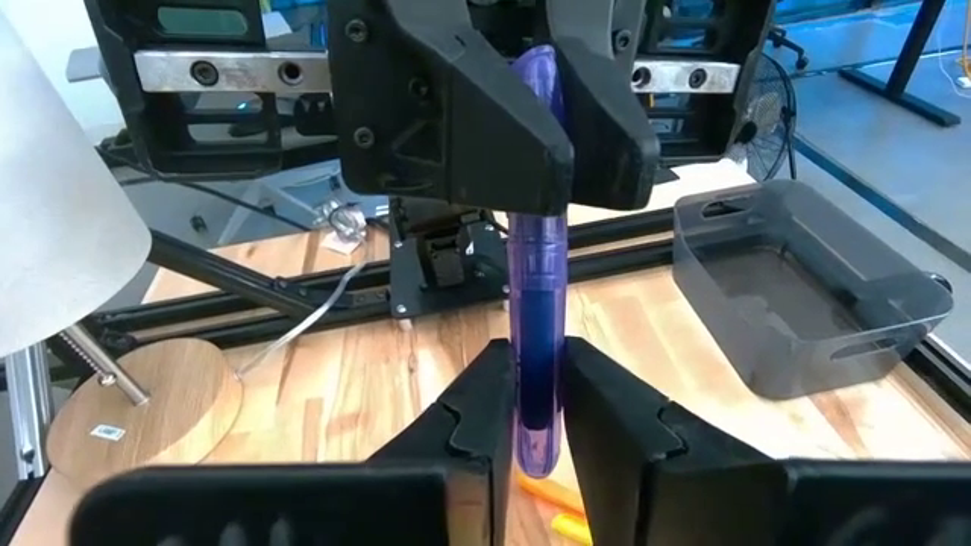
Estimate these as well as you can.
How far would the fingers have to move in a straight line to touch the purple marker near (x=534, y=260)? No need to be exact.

Around 3cm.

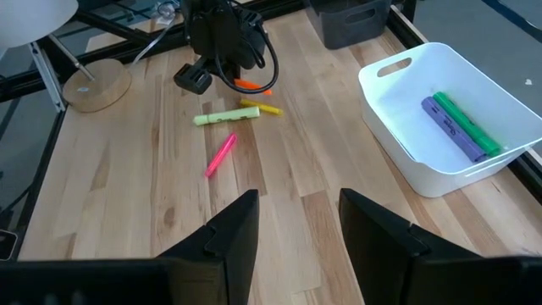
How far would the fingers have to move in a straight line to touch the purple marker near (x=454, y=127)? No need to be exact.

Around 37cm.

